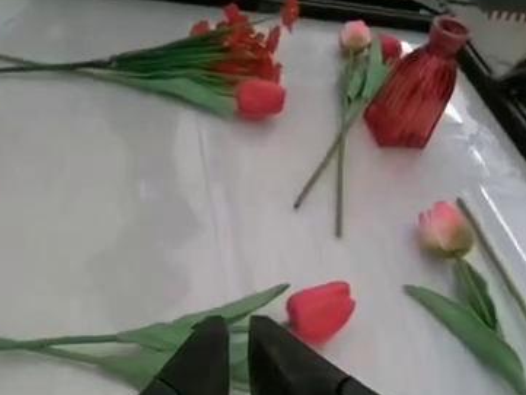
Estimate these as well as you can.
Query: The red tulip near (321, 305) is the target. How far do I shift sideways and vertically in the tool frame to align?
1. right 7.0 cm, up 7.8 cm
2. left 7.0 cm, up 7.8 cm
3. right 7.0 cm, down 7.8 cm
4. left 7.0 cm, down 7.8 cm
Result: 3.
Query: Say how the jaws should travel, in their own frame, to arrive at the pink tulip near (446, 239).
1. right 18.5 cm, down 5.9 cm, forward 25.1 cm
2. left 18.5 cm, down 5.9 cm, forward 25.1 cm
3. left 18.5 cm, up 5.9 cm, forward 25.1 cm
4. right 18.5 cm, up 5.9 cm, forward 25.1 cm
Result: 1.
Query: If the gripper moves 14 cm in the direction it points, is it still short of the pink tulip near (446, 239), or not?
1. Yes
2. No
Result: 1.
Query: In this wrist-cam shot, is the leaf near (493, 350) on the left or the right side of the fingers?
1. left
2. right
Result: 2.
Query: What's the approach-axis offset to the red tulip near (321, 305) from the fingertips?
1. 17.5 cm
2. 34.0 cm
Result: 1.
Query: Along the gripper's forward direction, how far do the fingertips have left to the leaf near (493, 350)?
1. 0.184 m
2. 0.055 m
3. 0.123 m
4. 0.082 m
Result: 1.
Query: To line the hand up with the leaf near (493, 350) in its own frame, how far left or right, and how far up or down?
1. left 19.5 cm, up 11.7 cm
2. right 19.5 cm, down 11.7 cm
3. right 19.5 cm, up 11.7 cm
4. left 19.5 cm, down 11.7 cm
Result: 2.
